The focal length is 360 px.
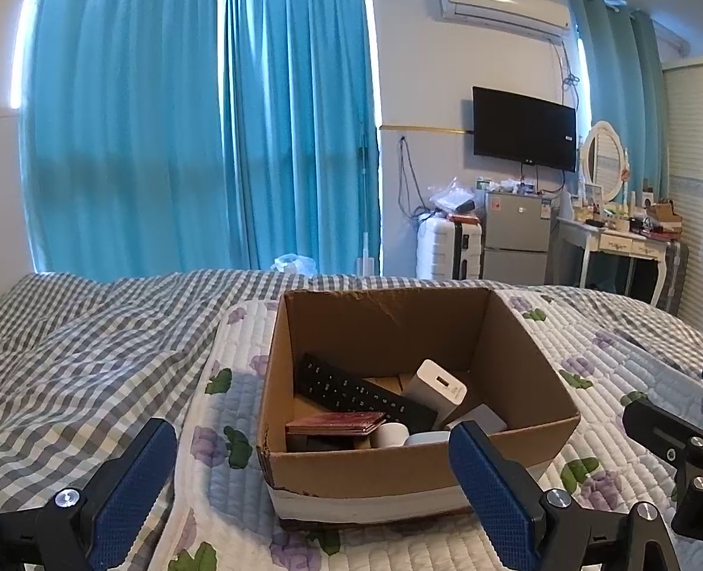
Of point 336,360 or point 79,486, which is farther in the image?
point 336,360

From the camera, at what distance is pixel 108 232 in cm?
101.7

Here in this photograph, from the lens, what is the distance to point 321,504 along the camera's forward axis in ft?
0.635

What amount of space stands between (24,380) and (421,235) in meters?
1.915

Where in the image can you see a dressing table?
(618, 251)

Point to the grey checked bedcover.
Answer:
(32,368)

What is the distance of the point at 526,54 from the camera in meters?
1.739

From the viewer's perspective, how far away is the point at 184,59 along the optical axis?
136.9cm

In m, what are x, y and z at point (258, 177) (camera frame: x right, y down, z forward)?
(-0.562, -0.681, 2.124)

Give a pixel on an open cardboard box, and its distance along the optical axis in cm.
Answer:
(419, 462), 18.3 cm

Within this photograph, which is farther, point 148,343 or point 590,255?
point 590,255

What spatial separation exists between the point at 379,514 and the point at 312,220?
2.107 metres

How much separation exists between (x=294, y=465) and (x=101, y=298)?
1.874 ft

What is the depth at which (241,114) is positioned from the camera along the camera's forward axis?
1987 millimetres

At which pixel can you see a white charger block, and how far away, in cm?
(437,388), 29.4 cm

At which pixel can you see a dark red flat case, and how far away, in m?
(337,424), 0.256 m

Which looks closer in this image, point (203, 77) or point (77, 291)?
point (77, 291)

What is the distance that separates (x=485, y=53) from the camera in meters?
1.770

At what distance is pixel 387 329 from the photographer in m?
0.357

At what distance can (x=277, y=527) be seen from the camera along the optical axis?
0.217m

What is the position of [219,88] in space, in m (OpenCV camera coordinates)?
(-0.738, -1.194, 1.817)

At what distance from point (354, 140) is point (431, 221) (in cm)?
73.3

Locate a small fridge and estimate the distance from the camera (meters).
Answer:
(516, 239), 1.748 meters
